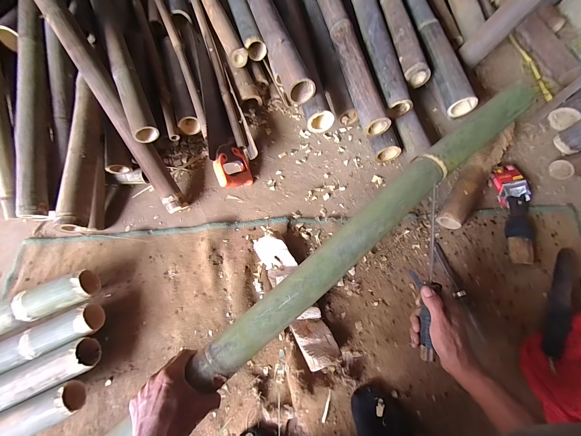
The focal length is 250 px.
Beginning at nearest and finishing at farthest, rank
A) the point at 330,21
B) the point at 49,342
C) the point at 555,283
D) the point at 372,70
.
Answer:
the point at 49,342 → the point at 555,283 → the point at 372,70 → the point at 330,21

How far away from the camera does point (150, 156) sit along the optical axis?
0.628 metres

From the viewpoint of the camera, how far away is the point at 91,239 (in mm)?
658

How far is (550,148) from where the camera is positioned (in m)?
0.701

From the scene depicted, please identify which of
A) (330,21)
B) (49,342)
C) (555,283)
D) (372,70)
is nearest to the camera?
(49,342)

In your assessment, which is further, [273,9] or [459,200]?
[273,9]

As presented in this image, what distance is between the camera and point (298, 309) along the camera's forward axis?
0.431 meters

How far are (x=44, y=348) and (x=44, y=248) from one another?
0.894 ft

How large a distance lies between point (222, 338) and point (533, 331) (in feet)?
2.108

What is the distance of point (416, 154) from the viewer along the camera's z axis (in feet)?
2.188

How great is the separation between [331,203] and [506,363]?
514 mm

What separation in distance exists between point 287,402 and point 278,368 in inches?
2.47

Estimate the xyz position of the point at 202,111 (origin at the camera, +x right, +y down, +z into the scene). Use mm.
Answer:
(-232, -284, 670)

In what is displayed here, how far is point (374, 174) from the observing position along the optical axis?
0.715 metres

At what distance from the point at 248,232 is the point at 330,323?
0.296 metres

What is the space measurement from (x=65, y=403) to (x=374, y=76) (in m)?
0.995

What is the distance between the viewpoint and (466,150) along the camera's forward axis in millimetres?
505

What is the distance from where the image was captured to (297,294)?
0.431 metres

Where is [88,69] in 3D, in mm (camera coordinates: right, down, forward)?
(-483, -355, 603)

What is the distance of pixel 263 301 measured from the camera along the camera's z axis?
17.40 inches

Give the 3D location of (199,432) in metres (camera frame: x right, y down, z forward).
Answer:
(-0.182, 0.427, 0.503)

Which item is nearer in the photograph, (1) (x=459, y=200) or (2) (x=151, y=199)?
(1) (x=459, y=200)

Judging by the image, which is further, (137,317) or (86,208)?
(137,317)
